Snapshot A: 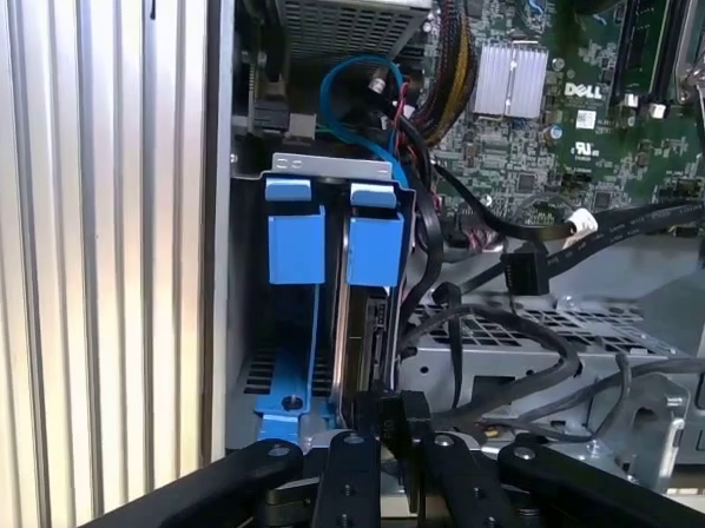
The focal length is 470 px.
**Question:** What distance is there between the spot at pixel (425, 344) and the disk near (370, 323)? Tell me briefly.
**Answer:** I get 7.4 cm.

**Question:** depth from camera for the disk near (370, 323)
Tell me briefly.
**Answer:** Estimated at 19.0 cm.

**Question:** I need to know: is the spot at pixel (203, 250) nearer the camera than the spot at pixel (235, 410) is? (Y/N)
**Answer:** N

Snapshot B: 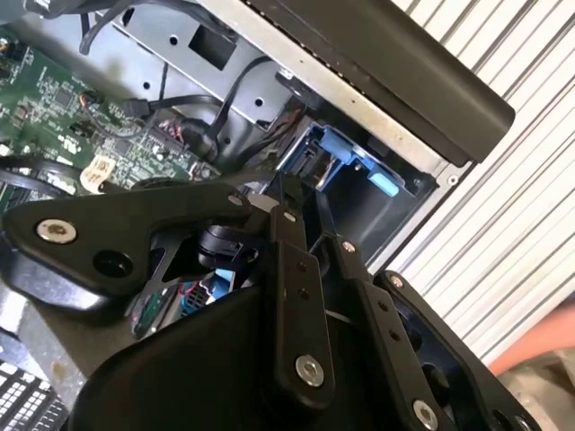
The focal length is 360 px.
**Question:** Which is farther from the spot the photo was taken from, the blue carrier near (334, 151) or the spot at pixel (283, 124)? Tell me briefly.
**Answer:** That's the spot at pixel (283, 124).

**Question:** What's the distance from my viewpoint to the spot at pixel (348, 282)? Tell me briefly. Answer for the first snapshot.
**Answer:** Roughly 18.0 cm.

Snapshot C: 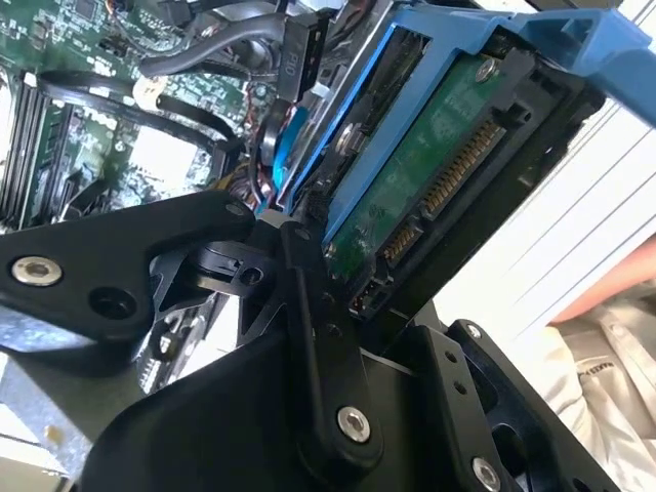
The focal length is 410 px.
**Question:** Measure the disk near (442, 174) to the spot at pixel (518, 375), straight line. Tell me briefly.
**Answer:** roughly 5.5 cm

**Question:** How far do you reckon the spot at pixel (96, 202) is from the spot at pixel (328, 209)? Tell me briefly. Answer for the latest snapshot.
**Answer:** I get 25.6 cm.

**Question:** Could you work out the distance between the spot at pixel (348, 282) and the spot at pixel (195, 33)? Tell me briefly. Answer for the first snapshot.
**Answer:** Approximately 22.1 cm.

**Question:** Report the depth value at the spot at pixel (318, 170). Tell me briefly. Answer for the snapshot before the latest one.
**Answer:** Roughly 18.6 cm.

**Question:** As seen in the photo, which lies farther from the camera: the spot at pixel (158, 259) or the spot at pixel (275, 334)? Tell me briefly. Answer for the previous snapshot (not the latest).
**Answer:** The more distant is the spot at pixel (158, 259).

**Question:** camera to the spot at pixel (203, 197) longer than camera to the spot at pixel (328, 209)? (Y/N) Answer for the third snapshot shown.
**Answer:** N

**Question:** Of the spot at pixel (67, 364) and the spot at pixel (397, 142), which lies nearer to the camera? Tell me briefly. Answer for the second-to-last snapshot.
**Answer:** The spot at pixel (67, 364) is the nearer one.

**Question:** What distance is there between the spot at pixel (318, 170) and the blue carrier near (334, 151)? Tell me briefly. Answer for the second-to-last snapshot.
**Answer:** Roughly 1.7 cm in a straight line.

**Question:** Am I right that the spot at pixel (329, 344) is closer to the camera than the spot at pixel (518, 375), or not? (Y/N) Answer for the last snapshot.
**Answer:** Y

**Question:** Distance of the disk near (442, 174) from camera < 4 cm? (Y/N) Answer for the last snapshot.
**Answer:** N

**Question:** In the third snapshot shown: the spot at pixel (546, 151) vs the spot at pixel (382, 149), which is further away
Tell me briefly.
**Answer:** The farther one is the spot at pixel (382, 149).

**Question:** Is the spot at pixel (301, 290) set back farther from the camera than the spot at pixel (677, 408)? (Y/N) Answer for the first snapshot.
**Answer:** Y

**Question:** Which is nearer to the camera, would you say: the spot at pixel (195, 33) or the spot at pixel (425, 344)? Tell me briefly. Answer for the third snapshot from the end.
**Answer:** The nearer one is the spot at pixel (425, 344).

